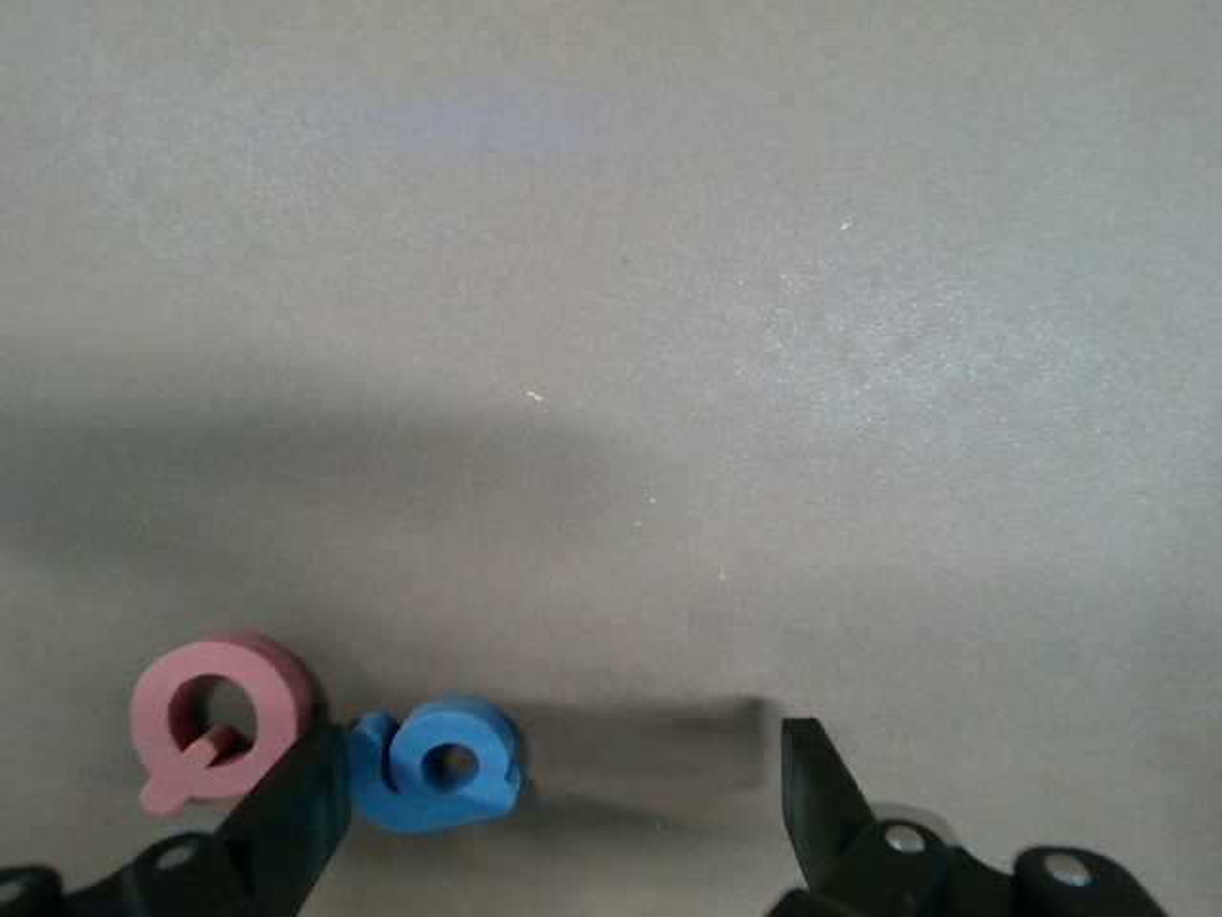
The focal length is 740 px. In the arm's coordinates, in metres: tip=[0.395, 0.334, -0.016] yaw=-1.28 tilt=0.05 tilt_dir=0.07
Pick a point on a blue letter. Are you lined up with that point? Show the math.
Blue letter: at (445, 763)
Going straight down, the gripper lands at: (566, 730)
Gap right in the image ≈ -0.024 m
Gap up in the image ≈ -0.001 m
Image right, in the arm's axes = (cos(yaw), sin(yaw)) = (cos(-1.28), sin(-1.28)) = (0.287, -0.958)
Image up, in the arm's axes = (-sin(yaw), cos(yaw)) = (0.958, 0.287)
Move = gap right × image right + gap up × image up = -0.024 × (0.287, -0.958) + (-0.001) × (0.958, 0.287) = (-0.008, 0.023) m
Target = tip + move = (0.395, 0.334) + (-0.008, 0.023) = (0.387, 0.357) m
Length of the move = √((-0.008)² + 0.023²) = 0.024 m
Lined up (within 0.02 m)? 0.024 ≥ 0.02, so no
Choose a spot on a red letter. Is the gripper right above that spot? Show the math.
Red letter: at (222, 715)
Going straight down, the gripper lands at: (566, 730)
Gap right in the image ≈ -0.071 m
Gap up in the image ≈ 0.009 m
Image right, in the arm's axes = (cos(yaw), sin(yaw)) = (cos(-1.28), sin(-1.28)) = (0.287, -0.958)
Image up, in the arm's axes = (-sin(yaw), cos(yaw)) = (0.958, 0.287)
Move = gap right × image right + gap up × image up = -0.071 × (0.287, -0.958) + 0.009 × (0.958, 0.287) = (-0.012, 0.071) m
Target = tip + move = (0.395, 0.334) + (-0.012, 0.071) = (0.383, 0.405) m
Length of the move = √((-0.012)² + 0.071²) = 0.072 m
Lined up (within 0.02 m)? 0.072 ≥ 0.02, so no
